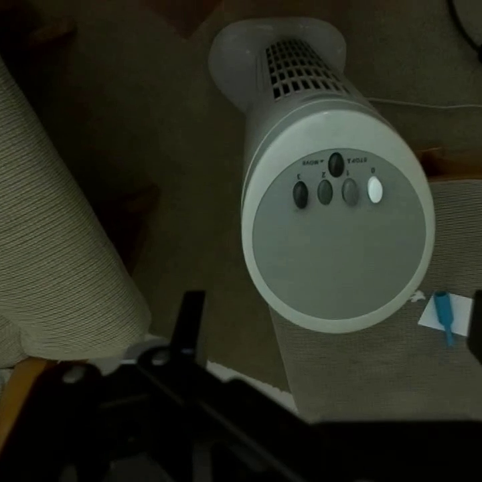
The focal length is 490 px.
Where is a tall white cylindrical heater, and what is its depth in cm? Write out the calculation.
Location: (336, 206)
Endpoints: (243, 186), (413, 154)
Apparent size = √((413 - 243)² + (186 - 154)²) = 173 px
Actual size ≈ 12.4 cm
Distance = focal length · actual size / apparent size = 490 · 12.4 / 173 = 35.1 cm
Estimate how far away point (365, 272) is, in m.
0.373
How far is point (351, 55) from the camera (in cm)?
98.4
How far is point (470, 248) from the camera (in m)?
0.768
